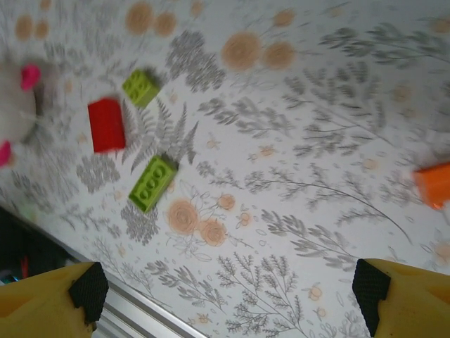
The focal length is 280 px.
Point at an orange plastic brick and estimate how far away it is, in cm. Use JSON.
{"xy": [432, 179], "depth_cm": 20.9}
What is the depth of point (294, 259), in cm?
27.4
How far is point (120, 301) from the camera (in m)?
0.351
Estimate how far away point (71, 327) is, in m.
0.074
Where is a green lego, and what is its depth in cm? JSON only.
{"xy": [158, 174], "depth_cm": 31.9}
